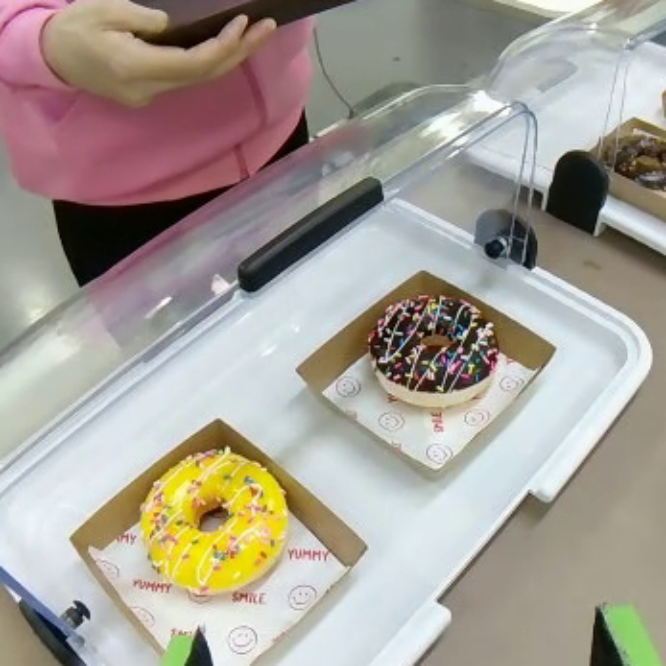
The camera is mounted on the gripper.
gripper opening for the sprinkled donut at [432, 346] (metres) = 0.091
deeper of the yellow donut at [227, 557] and the sprinkled donut at [432, 346] = sprinkled donut
width across the yellow donut at [227, 557] (metres) = 0.091
the sprinkled donut at [432, 346] ↔ the yellow donut at [227, 557] distance (metres) = 0.203
